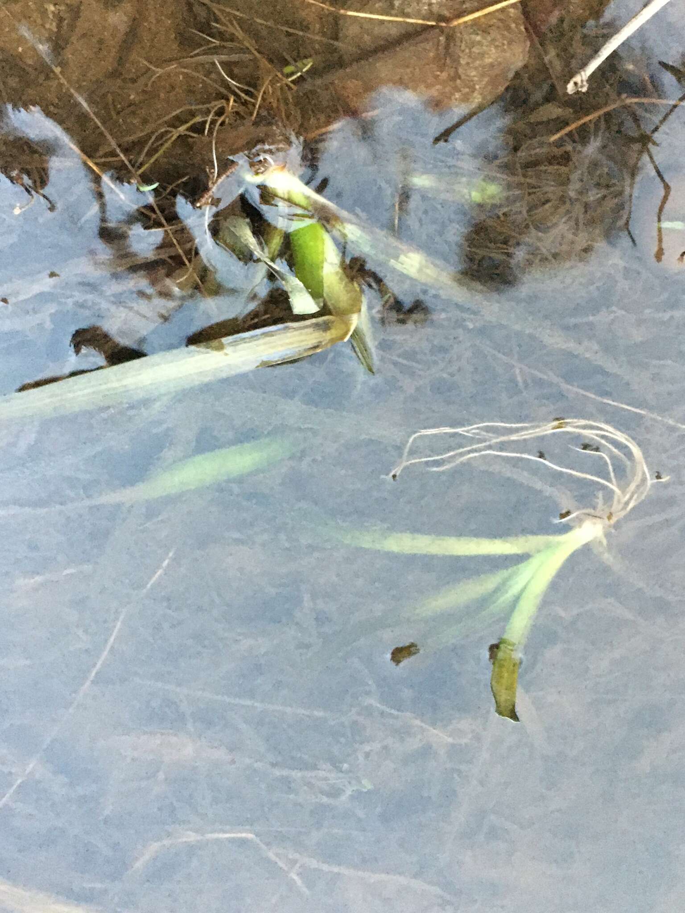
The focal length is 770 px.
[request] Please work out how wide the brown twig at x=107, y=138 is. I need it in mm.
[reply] 2 mm
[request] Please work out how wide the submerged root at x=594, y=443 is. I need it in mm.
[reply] 36 mm
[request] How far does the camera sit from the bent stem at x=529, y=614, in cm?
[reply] 27.7 cm
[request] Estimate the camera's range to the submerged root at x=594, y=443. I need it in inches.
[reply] 10.8 in
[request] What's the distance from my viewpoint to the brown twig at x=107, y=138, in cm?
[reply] 27.0 cm
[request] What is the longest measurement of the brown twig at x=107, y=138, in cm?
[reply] 11.2 cm
